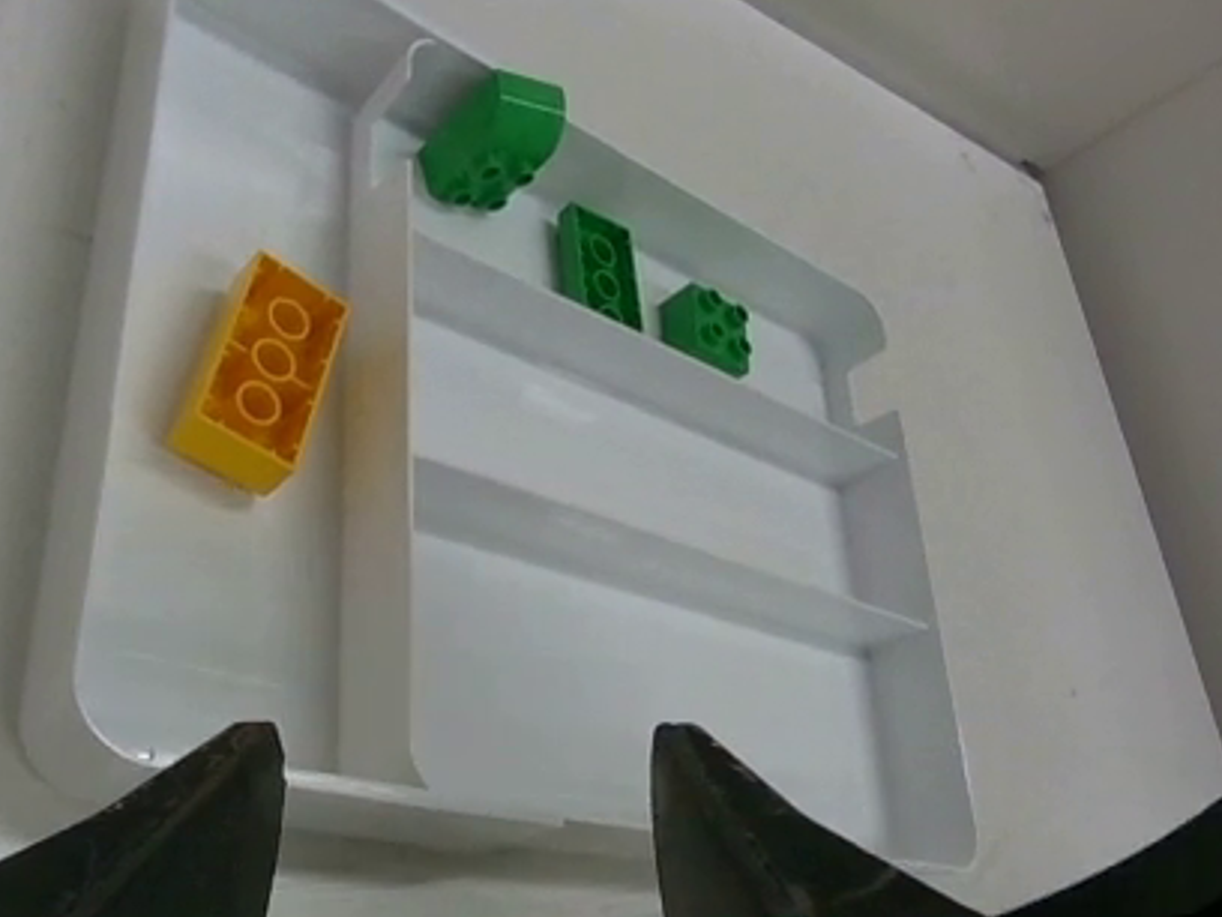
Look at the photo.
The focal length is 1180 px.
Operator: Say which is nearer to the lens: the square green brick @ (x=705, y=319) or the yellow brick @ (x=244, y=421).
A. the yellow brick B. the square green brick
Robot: A
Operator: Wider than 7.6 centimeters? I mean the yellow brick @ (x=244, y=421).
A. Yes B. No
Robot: B
